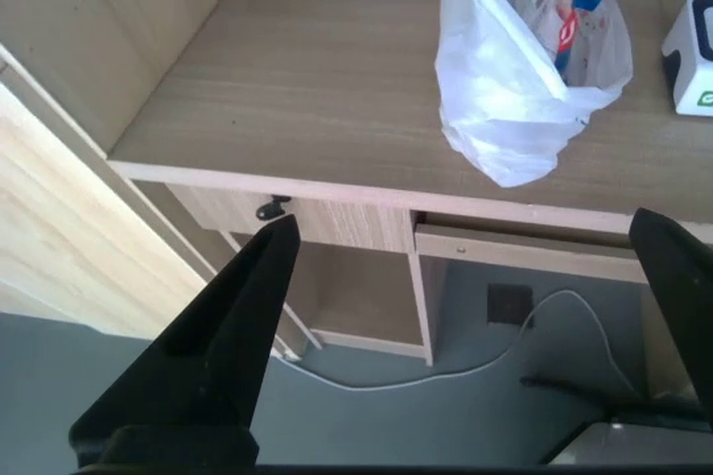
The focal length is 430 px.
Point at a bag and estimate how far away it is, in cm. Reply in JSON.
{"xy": [515, 114], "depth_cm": 33.1}
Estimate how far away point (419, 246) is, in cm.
52.5
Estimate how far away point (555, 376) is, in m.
1.00
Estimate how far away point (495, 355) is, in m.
1.03
